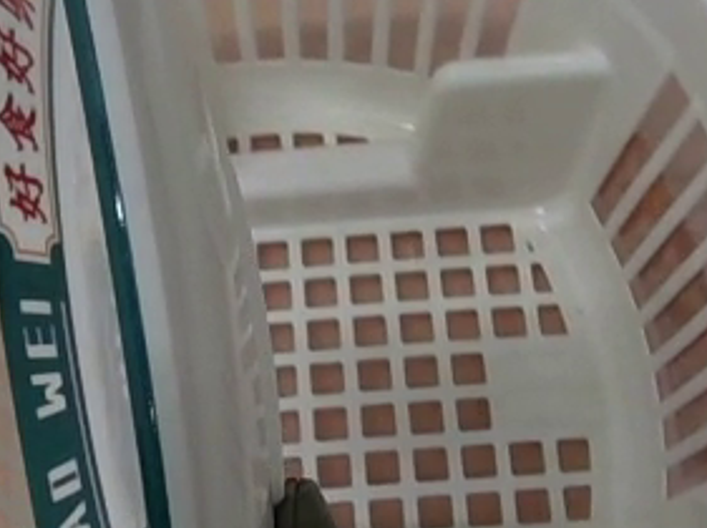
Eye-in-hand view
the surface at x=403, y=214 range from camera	490 millimeters
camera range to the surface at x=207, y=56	494 millimeters
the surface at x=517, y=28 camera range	438 millimeters
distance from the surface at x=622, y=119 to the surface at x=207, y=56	200 millimeters
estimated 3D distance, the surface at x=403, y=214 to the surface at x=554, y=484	147 millimeters
